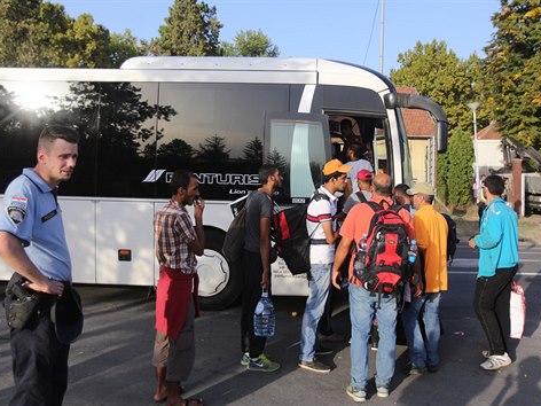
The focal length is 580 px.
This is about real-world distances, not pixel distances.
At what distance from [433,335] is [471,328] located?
70.8 inches

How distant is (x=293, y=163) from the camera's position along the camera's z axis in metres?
7.52

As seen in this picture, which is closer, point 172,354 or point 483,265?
point 172,354

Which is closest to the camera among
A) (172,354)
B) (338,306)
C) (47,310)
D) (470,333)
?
(47,310)

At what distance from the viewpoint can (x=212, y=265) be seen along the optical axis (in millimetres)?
7793

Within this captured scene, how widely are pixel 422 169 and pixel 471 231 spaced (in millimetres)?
17223

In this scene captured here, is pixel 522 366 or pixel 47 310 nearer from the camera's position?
pixel 47 310

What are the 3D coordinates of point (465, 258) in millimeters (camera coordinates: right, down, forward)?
(4514, 1284, 13226)

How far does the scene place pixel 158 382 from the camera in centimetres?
479

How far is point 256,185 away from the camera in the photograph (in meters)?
7.59

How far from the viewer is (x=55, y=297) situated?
10.2 ft

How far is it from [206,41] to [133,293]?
3663 centimetres

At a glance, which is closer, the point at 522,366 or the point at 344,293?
the point at 522,366

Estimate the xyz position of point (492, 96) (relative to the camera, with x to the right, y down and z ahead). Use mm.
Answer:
(12076, -5773, 31147)

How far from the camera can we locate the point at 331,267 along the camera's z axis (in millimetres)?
5471

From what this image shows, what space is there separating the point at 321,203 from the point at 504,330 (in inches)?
90.8

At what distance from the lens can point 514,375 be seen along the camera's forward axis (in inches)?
219

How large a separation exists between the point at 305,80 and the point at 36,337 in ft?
17.8

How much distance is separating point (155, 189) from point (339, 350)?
3.26 metres

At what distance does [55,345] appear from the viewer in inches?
124

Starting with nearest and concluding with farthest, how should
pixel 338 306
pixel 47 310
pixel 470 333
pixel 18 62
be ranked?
pixel 47 310, pixel 470 333, pixel 338 306, pixel 18 62

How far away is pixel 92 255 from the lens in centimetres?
779

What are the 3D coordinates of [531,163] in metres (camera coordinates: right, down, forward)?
(13.89, -2.11, 30.43)
